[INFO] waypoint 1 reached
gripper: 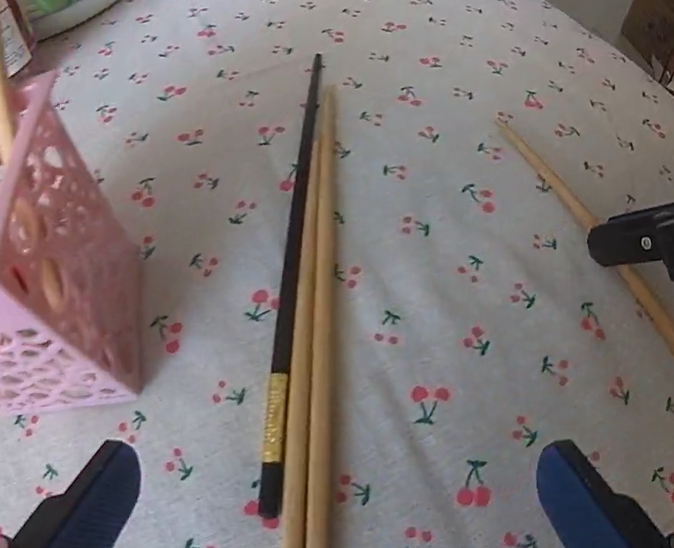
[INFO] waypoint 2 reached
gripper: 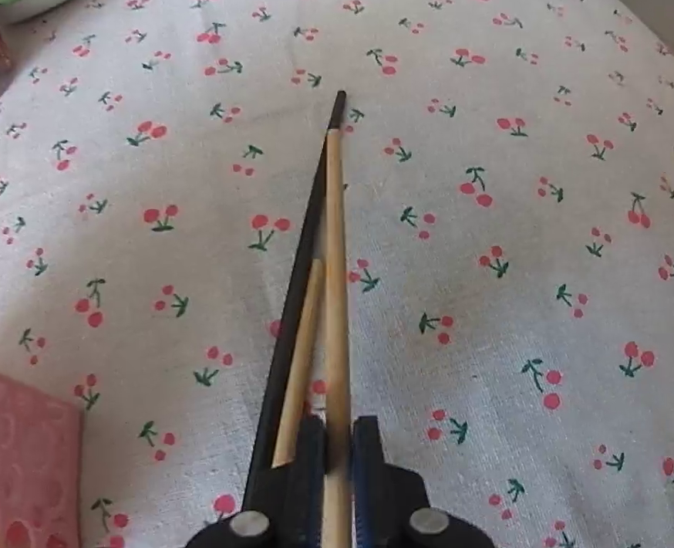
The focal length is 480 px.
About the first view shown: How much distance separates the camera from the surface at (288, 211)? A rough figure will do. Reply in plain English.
By my estimate, the surface at (288, 211) is 210 millimeters from the camera.
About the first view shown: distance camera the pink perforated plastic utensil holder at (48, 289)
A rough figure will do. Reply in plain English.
The camera is separated from the pink perforated plastic utensil holder at (48, 289) by 112 millimeters.
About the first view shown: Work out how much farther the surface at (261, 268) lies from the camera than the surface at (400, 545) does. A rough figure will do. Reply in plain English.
The surface at (261, 268) sits deeper in the scene than the surface at (400, 545), by 55 millimeters.
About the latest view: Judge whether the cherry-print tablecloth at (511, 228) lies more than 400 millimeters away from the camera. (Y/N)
N.
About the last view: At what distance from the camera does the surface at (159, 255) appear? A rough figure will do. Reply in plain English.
By my estimate, the surface at (159, 255) is 163 millimeters from the camera.
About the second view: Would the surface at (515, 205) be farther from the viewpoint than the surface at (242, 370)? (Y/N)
Y.
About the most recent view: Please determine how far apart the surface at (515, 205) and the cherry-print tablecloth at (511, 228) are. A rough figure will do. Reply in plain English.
The vector from the surface at (515, 205) to the cherry-print tablecloth at (511, 228) has a length of 11 millimeters.
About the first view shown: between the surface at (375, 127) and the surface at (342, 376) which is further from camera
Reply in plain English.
Between the surface at (375, 127) and the surface at (342, 376), the more distant from the lens is the surface at (375, 127).
